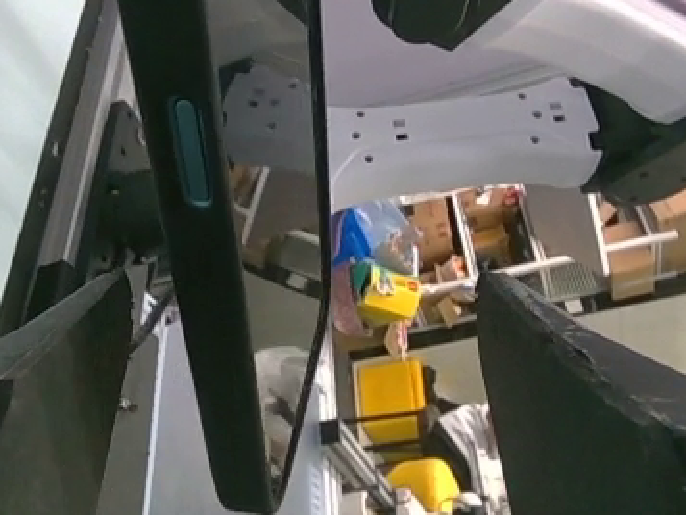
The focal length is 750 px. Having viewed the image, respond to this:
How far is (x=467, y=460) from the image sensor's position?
101.27 inches

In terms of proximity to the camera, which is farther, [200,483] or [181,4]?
[200,483]

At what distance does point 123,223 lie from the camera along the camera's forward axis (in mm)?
512

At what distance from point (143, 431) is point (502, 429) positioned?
0.416 metres

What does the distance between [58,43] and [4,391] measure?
0.487m

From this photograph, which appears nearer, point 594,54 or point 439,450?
point 594,54

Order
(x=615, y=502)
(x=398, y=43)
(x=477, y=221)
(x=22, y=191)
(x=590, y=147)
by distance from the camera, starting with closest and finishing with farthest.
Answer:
(x=615, y=502), (x=22, y=191), (x=590, y=147), (x=398, y=43), (x=477, y=221)

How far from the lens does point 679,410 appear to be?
80 millimetres

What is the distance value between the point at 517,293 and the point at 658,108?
1.147 ft

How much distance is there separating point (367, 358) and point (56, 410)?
4233mm

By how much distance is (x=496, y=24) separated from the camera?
1.130 ft

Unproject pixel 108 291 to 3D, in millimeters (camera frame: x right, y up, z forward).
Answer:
(-41, -6, 130)

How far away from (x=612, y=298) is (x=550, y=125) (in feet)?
13.362

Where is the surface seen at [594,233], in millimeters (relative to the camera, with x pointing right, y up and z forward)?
(360, 36, 1092)

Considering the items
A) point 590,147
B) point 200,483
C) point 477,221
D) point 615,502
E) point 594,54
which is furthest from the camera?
point 477,221

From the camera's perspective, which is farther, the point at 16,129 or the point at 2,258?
the point at 16,129

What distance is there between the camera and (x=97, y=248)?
1.601 ft

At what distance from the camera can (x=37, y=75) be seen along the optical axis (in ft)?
1.566

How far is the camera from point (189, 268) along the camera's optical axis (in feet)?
0.371

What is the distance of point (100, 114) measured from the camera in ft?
1.762

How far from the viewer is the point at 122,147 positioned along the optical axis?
544 millimetres

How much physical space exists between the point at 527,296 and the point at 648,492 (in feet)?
0.168

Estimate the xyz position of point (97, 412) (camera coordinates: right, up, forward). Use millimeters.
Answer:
(-41, -25, 125)
